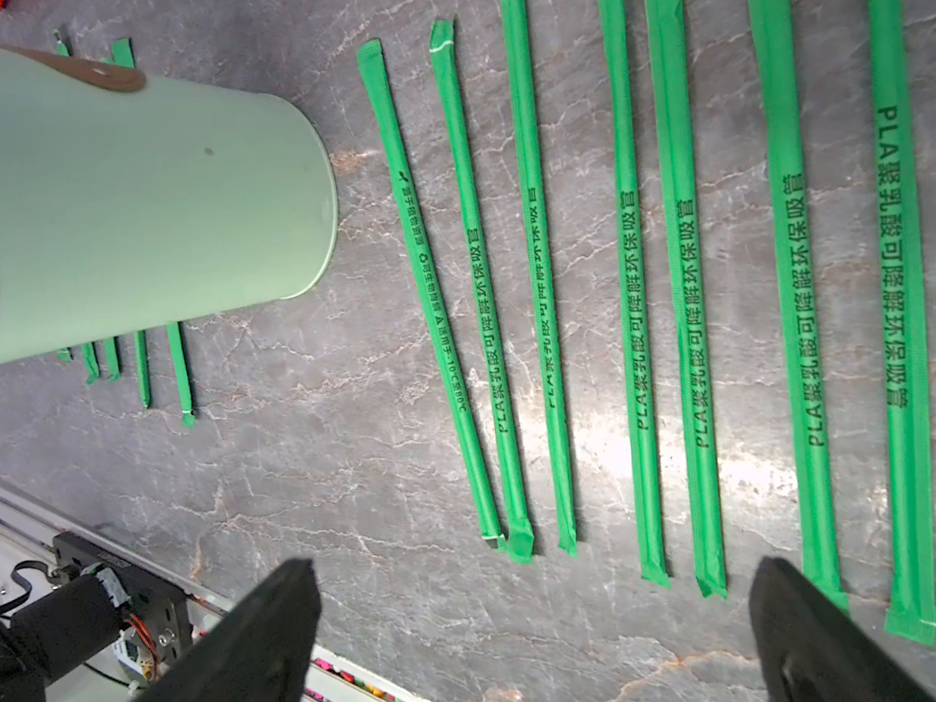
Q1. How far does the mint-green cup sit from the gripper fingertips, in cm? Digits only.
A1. 18.5

